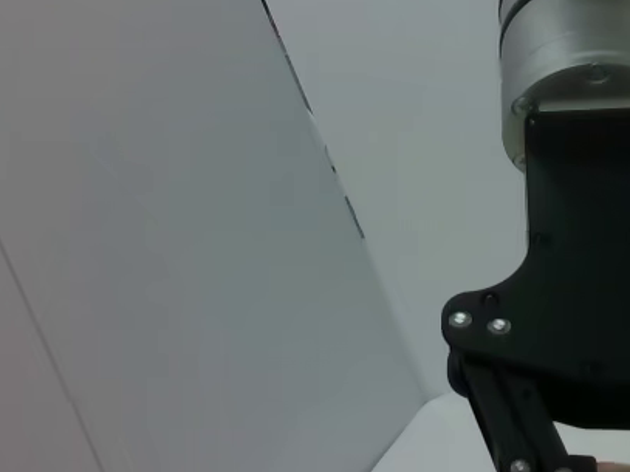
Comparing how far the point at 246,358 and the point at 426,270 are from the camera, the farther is the point at 426,270.
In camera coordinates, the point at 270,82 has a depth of 0.827 m.
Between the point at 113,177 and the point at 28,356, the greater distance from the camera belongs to the point at 113,177.
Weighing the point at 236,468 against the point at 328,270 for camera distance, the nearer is the point at 236,468.
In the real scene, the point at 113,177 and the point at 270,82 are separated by 0.238 m, point to point.
